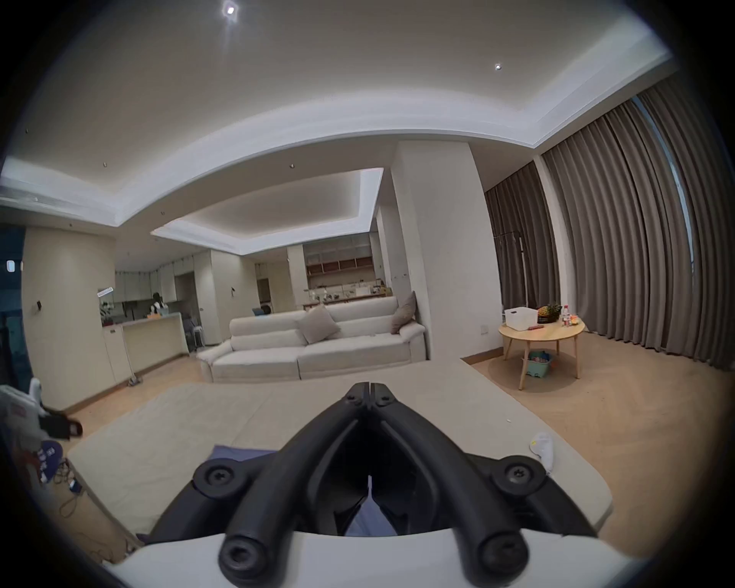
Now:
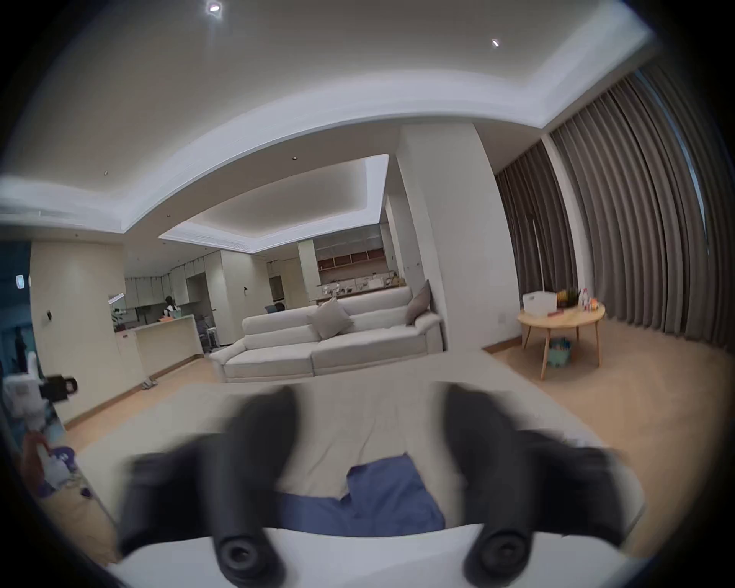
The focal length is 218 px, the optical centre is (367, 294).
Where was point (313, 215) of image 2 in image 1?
[304, 220]
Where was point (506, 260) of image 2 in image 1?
[490, 275]
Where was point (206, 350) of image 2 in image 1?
[191, 349]
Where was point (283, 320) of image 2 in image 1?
[271, 324]
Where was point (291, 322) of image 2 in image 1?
[278, 326]
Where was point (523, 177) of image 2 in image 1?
[513, 195]
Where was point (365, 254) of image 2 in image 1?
[353, 261]
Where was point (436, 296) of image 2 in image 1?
[421, 307]
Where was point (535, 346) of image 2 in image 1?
[516, 357]
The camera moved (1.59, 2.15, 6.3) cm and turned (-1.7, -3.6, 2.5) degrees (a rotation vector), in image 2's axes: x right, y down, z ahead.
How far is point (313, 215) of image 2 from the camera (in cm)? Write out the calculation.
In image 1: (304, 220)
Lens distortion: small
Without the rotation = (304, 220) rotated by (1.7, 3.6, -2.5) degrees = (315, 217)
Shift in x = 315 - 313 = 2 px, too small to triangulate
Depth ≈ 490.9 cm
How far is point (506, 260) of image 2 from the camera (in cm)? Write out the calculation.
In image 1: (490, 275)
Lens distortion: too large to triangulate
Depth ≈ 179.3 cm
